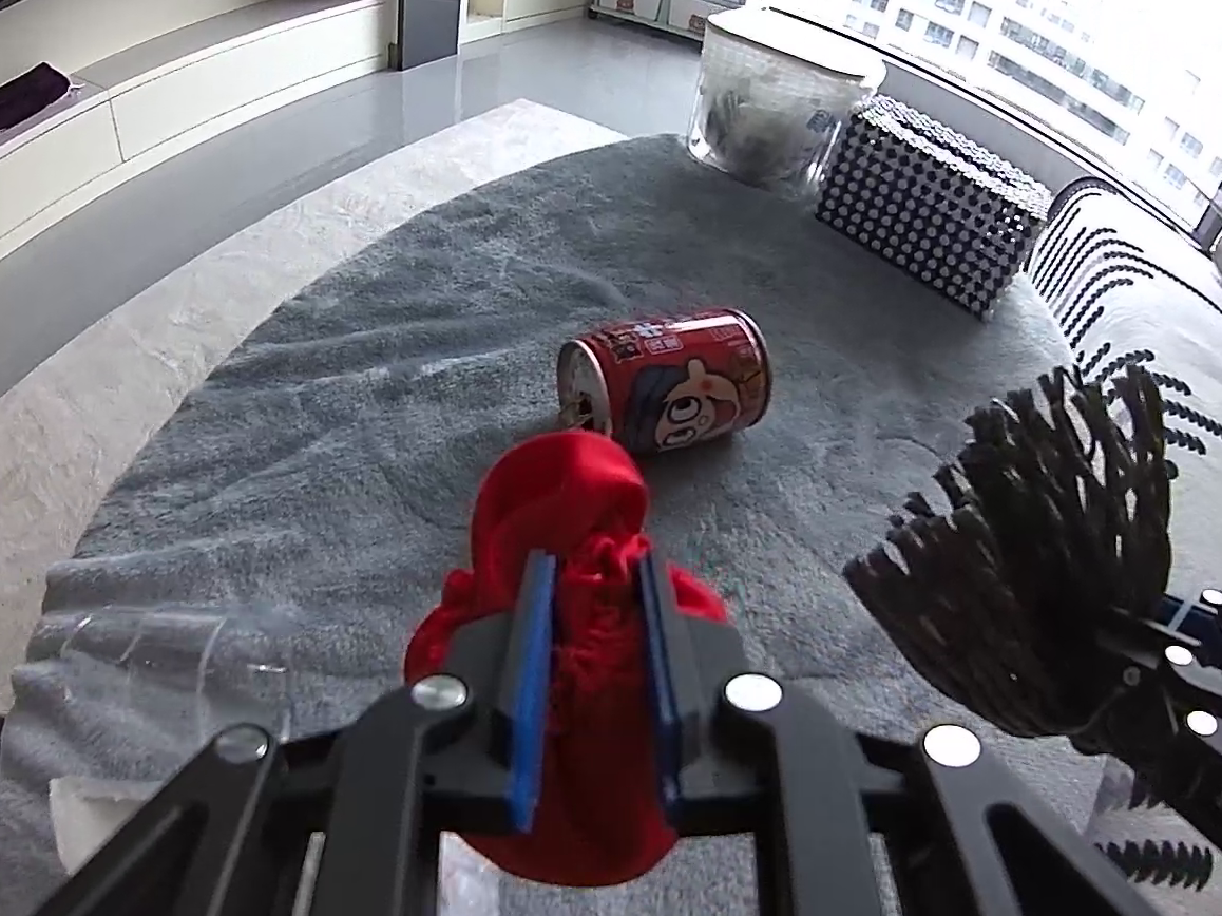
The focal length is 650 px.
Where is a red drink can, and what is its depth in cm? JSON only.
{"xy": [648, 383], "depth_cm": 28.3}
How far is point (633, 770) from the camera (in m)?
0.099
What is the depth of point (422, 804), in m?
0.060
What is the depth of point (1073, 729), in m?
0.127
